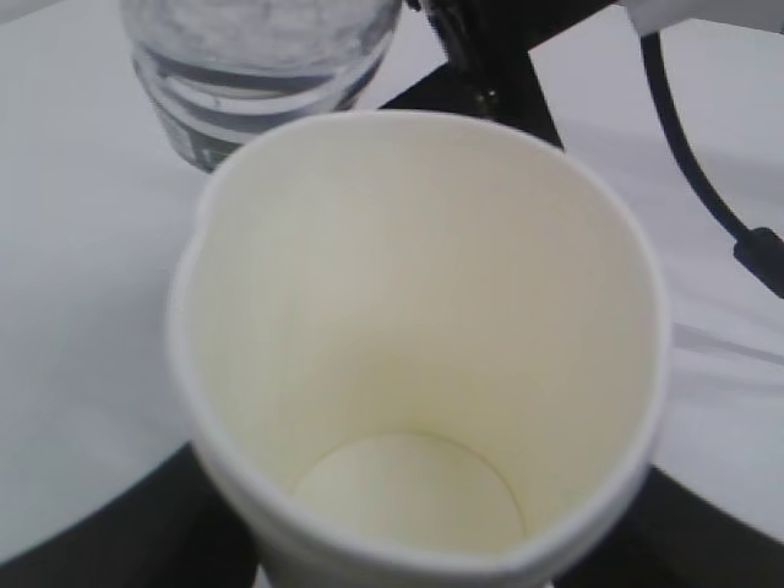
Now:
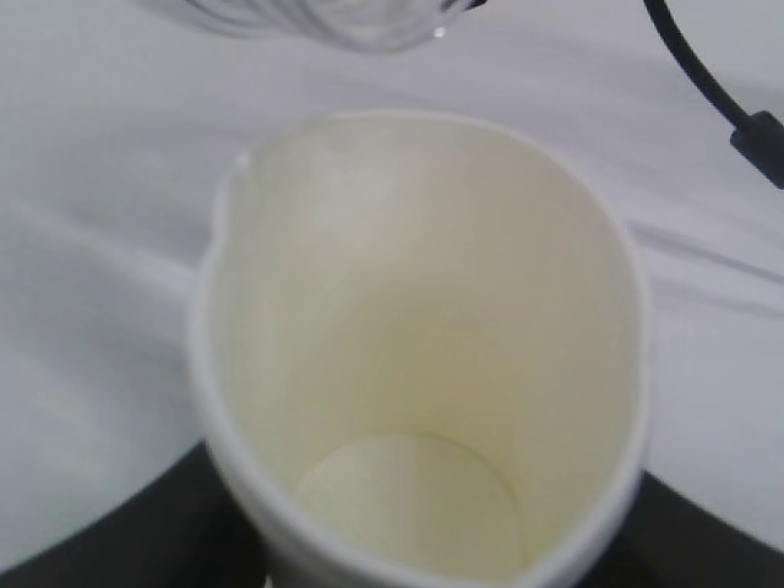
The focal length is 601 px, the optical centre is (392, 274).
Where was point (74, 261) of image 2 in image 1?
[98, 337]
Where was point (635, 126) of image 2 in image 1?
[618, 195]
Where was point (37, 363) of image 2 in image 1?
[65, 436]
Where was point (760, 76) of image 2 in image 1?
[733, 145]
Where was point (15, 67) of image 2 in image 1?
[39, 155]
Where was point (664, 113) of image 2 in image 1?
[645, 182]
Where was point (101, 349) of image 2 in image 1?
[125, 422]
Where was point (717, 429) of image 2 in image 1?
[710, 484]
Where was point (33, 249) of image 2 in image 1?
[60, 327]
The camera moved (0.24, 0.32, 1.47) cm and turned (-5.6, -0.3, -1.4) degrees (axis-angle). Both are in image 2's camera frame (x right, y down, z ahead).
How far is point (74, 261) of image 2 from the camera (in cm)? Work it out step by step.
Same point in image 1: (98, 337)
Lens distortion: small
Without the rotation = (98, 337) rotated by (5.6, 0.3, 1.4) degrees = (103, 271)
Shift in x = 103 - 74 = 29 px
Pixels from centre = 103 - 392 = -289 px
Depth = (focal length * move right - pixels from centre * move ahead) / shift = (601 * 0.24 - (-289) * 1.47) / 29 = (144.24 - (-424.83)) / 29 = 569.07 / 29 = 19.6 cm
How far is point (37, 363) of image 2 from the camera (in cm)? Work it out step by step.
Same point in image 1: (65, 436)
Lens distortion: small
Without the rotation = (65, 436) rotated by (5.6, 0.3, 1.4) degrees = (73, 366)
Shift in x = 73 - 37 = 36 px
Pixels from centre = 73 - 392 = -319 px
Depth = (focal length * move right - pixels from centre * move ahead) / shift = (601 * 0.24 - (-319) * 1.47) / 36 = (144.24 - (-468.93)) / 36 = 613.17 / 36 = 17.0 cm
